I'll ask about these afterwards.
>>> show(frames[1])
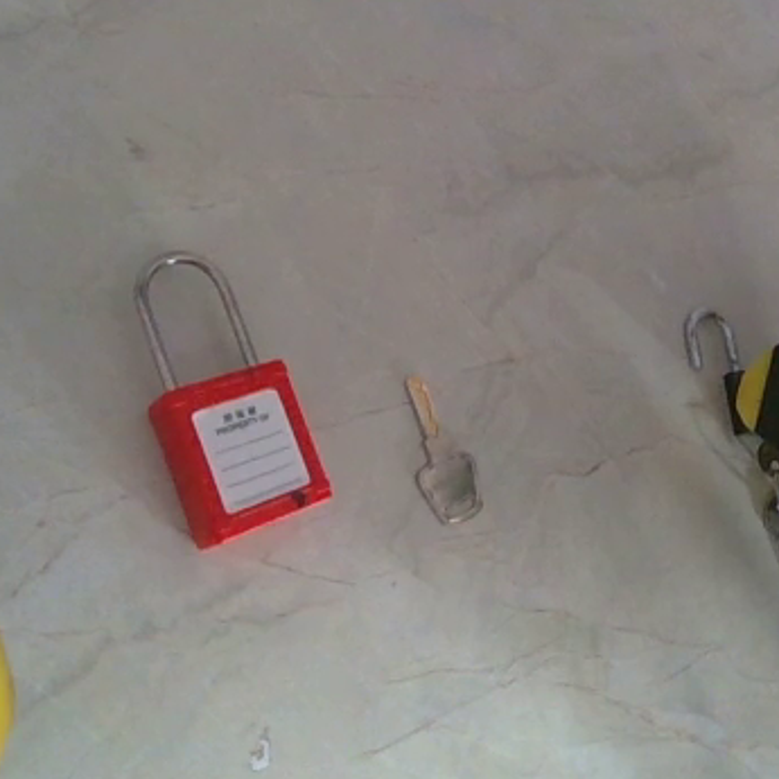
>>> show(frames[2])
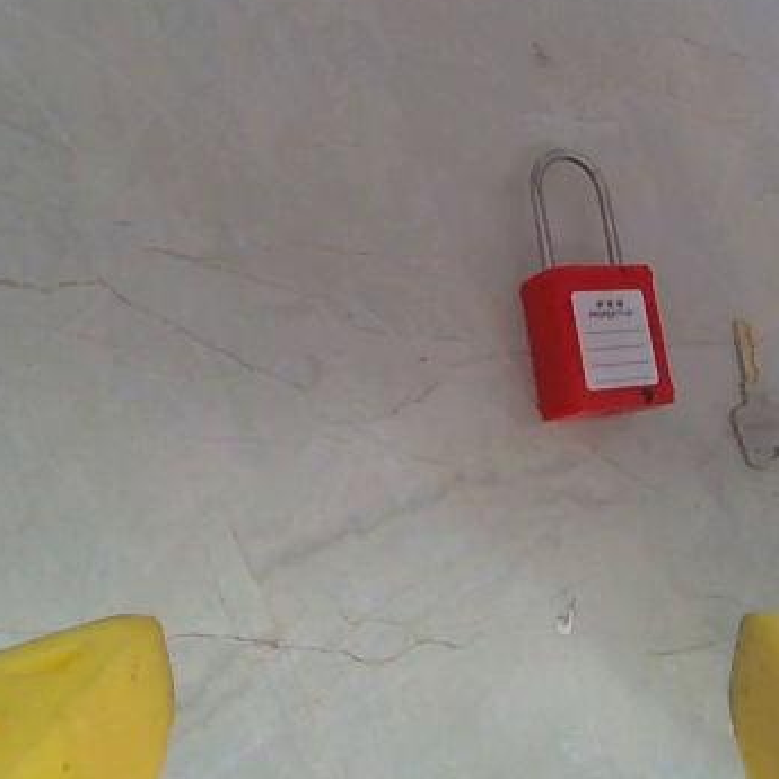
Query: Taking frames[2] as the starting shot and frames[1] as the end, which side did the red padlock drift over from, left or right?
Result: right
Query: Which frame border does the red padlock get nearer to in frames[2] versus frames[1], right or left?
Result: right
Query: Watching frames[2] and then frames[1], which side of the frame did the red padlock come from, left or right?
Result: right
